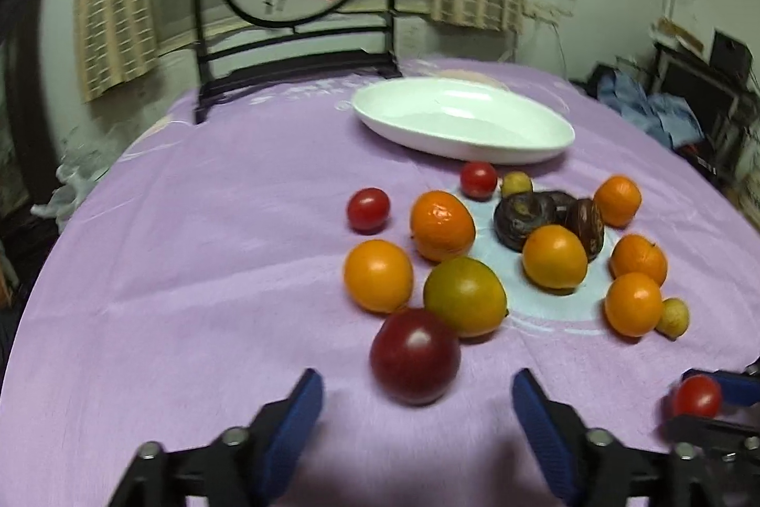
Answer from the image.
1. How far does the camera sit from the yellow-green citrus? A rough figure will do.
~14 cm
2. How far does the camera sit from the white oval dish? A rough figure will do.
~36 cm
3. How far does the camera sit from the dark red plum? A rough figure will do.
~12 cm
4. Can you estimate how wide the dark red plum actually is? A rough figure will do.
~4 cm
